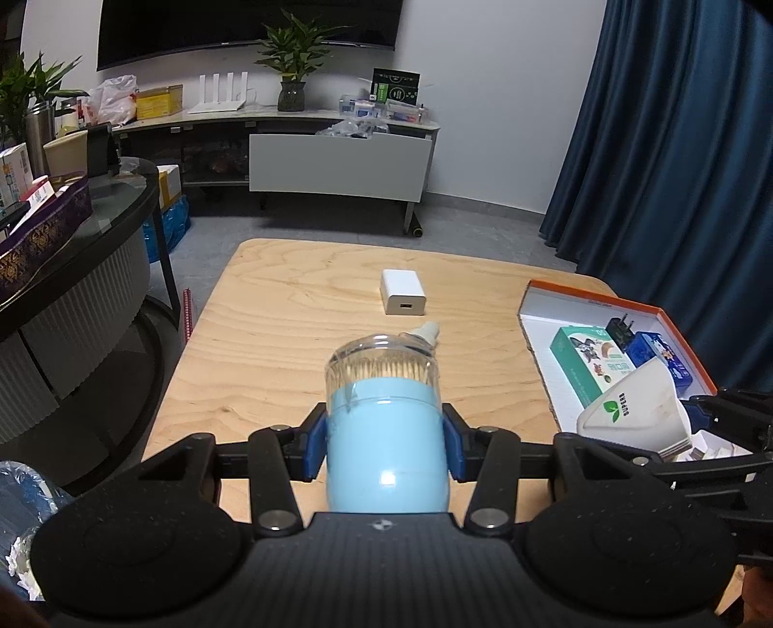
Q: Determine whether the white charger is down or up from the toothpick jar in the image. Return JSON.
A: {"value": "up"}
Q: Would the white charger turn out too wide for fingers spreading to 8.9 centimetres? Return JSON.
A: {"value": false}
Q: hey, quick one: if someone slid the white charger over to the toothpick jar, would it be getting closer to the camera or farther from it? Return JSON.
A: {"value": "closer"}
